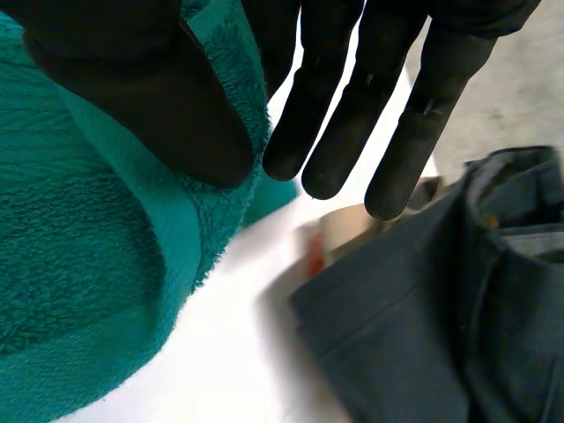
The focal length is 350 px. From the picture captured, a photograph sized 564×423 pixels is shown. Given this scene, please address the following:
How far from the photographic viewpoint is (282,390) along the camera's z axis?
211 mm

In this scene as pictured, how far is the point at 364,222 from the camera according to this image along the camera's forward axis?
0.709 ft

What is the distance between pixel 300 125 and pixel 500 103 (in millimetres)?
532

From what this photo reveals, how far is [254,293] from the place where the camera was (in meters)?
0.209

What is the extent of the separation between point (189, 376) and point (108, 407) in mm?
39

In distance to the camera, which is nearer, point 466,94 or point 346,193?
point 346,193

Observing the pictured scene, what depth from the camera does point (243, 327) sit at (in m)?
0.198

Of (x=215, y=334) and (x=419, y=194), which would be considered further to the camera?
(x=419, y=194)

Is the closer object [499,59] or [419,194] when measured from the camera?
[419,194]

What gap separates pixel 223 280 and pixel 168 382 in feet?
0.186

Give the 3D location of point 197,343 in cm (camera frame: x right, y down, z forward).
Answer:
(-4.1, 6.8, 17.4)

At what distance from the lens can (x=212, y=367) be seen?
0.178 m

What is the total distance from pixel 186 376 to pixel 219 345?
0.94 inches

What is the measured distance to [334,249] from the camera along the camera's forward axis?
21.1cm

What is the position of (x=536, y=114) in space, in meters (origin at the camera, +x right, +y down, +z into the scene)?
(0.376, -0.138, 0.502)

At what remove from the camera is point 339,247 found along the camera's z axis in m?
0.211

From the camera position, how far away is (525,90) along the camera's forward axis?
502 mm

